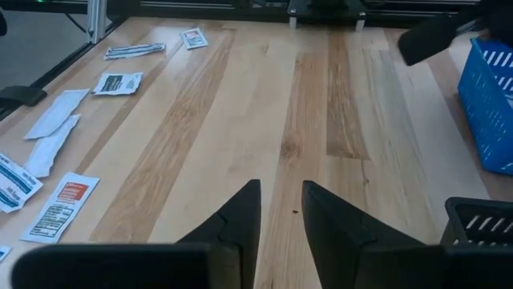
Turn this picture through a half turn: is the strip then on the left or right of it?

Right

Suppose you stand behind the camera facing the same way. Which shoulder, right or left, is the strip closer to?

Left

